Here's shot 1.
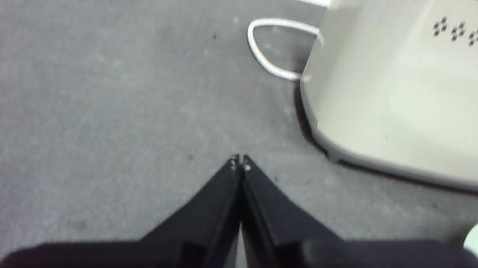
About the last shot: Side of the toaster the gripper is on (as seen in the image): left
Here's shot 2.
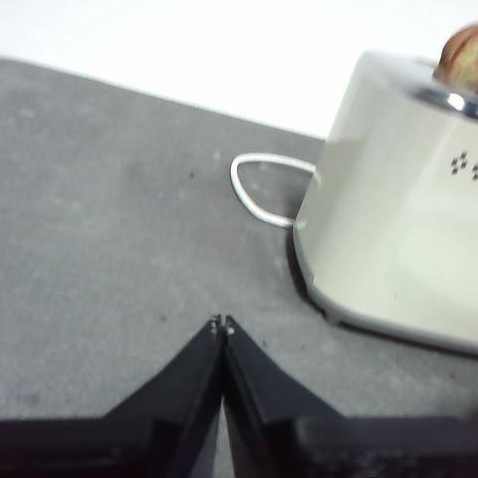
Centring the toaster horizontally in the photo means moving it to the left.
